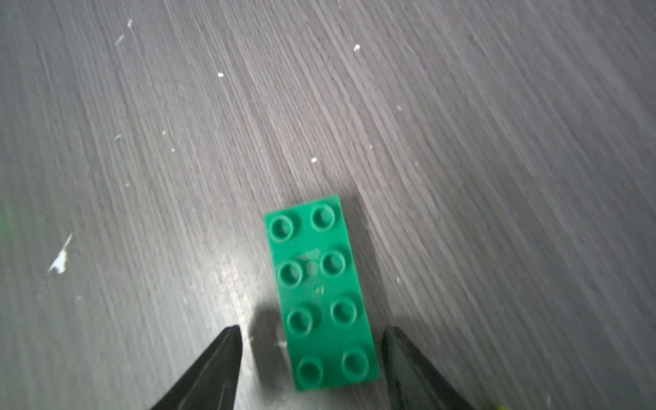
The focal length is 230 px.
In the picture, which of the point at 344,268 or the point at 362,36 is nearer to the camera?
the point at 344,268

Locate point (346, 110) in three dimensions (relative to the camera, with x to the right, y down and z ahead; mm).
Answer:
(14, -43, 110)

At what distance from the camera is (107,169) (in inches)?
4.84

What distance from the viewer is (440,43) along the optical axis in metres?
0.108

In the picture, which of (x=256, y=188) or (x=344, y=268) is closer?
(x=344, y=268)

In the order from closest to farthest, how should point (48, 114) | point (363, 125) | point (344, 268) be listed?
point (344, 268) < point (363, 125) < point (48, 114)

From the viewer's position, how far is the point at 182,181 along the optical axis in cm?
11.6

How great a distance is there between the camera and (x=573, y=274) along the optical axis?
0.091 metres

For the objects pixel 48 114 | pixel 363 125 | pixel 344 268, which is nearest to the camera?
pixel 344 268

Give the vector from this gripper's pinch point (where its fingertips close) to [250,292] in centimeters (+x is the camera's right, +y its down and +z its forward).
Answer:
(-3.1, -1.4, 1.0)

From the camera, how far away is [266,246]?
10.6cm

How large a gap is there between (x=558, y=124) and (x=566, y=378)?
0.310 feet

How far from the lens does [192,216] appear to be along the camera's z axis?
11.3 centimetres

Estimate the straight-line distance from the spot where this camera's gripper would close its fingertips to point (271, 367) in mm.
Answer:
26

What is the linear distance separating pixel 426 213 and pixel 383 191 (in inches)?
0.80

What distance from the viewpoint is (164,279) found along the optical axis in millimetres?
112

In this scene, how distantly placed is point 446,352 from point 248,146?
12.1cm

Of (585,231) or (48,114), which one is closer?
(585,231)

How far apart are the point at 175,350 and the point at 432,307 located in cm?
11.7

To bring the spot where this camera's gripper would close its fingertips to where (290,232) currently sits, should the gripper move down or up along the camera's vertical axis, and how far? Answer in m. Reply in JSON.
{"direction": "up", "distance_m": 0.042}

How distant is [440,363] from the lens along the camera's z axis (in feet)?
0.305

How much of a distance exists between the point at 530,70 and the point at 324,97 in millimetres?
92

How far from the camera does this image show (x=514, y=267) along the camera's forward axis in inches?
3.70

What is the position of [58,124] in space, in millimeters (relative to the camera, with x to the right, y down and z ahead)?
(-147, -44, 130)

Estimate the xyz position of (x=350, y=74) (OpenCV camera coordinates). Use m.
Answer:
(0.017, -0.060, 0.112)

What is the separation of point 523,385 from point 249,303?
4.49 inches

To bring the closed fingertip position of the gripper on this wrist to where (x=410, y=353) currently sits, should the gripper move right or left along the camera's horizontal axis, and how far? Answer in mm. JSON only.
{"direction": "right", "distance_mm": 31}
